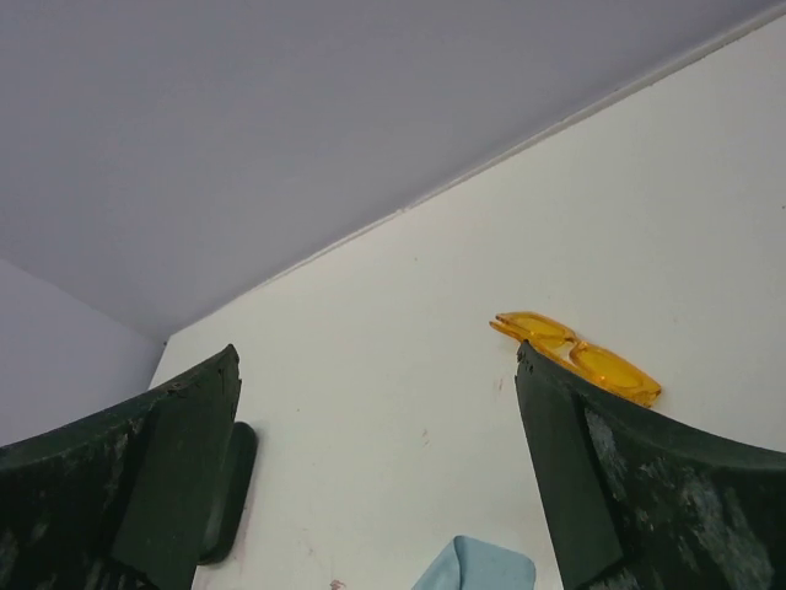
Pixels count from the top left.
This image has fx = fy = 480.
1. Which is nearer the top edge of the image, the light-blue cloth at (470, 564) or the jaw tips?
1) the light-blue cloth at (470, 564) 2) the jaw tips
2
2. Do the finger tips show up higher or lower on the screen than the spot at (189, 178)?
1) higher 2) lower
2
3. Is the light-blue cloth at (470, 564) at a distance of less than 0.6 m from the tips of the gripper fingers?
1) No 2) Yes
2
